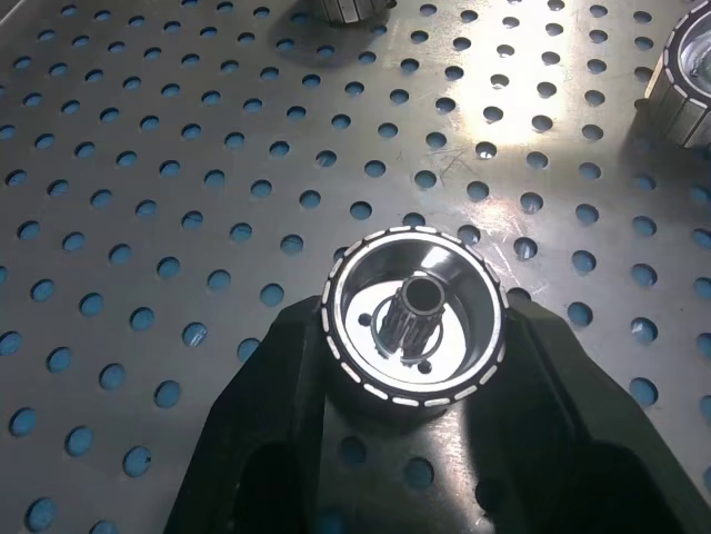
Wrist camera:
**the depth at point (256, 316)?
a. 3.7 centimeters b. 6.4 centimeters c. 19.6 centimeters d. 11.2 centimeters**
d

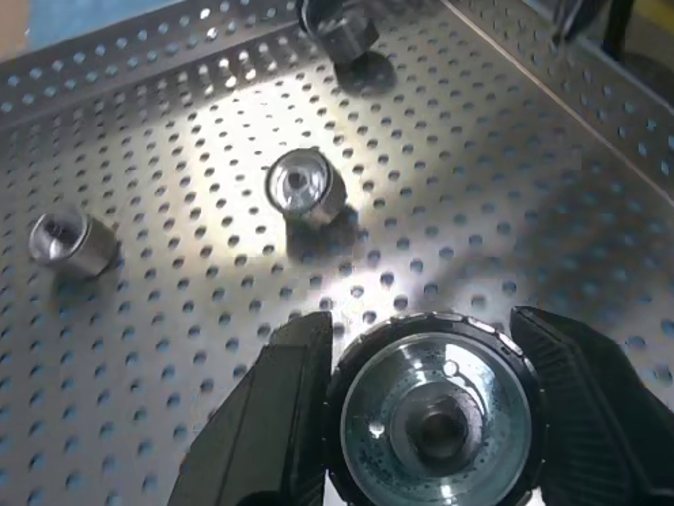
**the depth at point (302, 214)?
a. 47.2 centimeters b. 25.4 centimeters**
b

